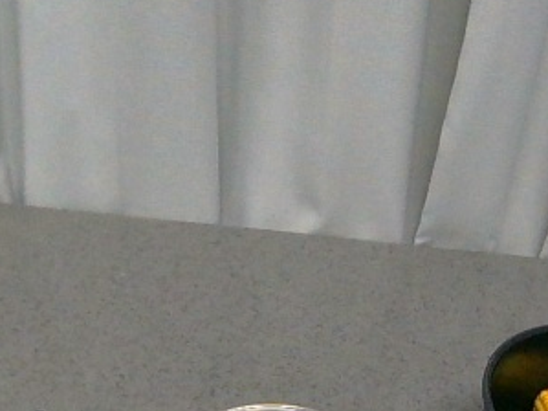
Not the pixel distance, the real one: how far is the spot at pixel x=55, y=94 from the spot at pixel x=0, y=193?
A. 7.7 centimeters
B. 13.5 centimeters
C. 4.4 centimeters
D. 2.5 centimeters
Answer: B.
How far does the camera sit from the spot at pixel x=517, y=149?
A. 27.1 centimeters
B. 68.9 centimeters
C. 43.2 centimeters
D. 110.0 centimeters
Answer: B.
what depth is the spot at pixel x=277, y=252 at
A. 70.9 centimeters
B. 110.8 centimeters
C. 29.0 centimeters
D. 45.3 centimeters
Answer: A.
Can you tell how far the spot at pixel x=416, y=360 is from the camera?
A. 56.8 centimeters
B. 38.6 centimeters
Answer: A.
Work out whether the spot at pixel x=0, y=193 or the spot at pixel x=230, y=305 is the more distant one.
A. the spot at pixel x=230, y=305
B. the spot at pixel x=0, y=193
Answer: B.
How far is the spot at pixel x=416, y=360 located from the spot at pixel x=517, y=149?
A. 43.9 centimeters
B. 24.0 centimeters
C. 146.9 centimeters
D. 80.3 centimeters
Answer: B.
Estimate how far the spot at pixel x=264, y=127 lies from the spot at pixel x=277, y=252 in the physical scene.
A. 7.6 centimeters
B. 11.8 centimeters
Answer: B.
